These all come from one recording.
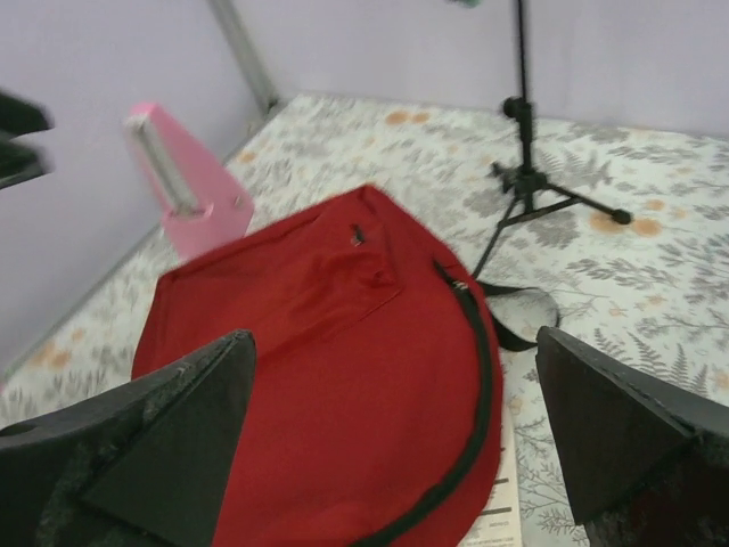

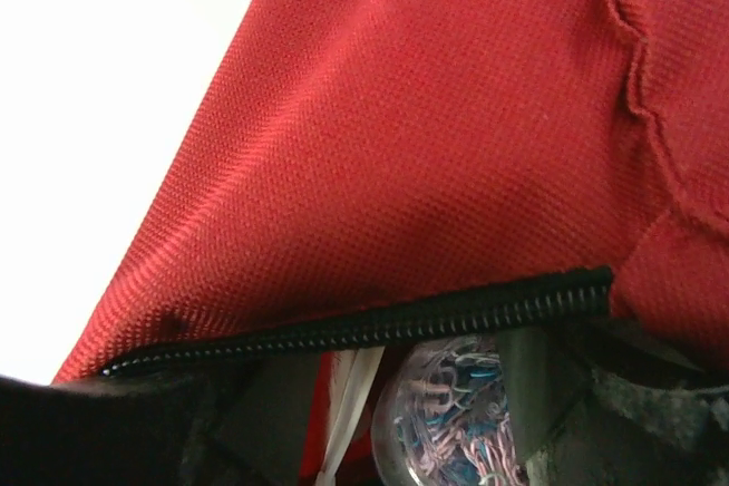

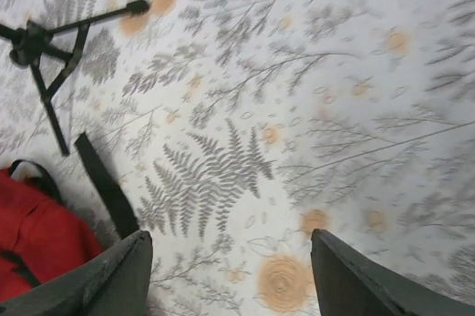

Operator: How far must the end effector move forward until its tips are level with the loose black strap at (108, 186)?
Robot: 0.179 m
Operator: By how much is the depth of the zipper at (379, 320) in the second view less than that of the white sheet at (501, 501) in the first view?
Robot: 0.307 m
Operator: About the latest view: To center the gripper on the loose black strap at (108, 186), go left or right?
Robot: Left
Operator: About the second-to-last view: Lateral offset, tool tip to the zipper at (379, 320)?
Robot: Left 0.004 m
